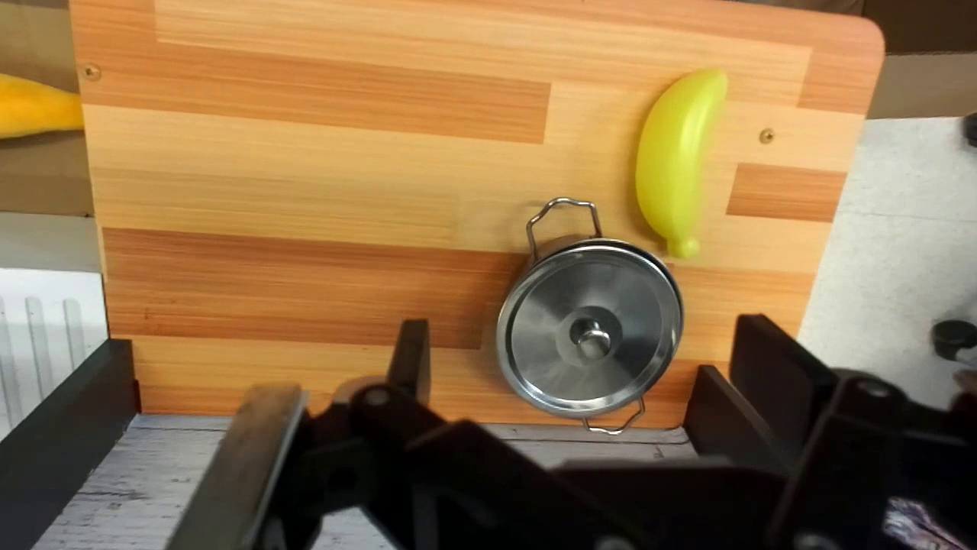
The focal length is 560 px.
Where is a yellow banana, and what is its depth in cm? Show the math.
Pixel: (683, 113)
Endpoints: (661, 236), (690, 74)
Apparent size = sqrt((690 - 661)^2 + (236 - 74)^2) = 165 px
Real size: about 8.2 cm
Depth = focal length * real size / apparent size = 560 * 8.2 / 165 = 27.8 cm
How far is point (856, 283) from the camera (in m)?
1.000
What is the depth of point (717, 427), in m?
0.328
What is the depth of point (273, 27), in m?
0.267
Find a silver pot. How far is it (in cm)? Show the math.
Pixel: (588, 331)
Endpoints: (549, 412), (620, 240)
Apparent size = sqrt((620 - 549)^2 + (412 - 240)^2) = 186 px
Real size: about 10.9 cm
Depth = focal length * real size / apparent size = 560 * 10.9 / 186 = 32.8 cm
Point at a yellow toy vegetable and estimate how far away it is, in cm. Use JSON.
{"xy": [39, 108], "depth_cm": 33.2}
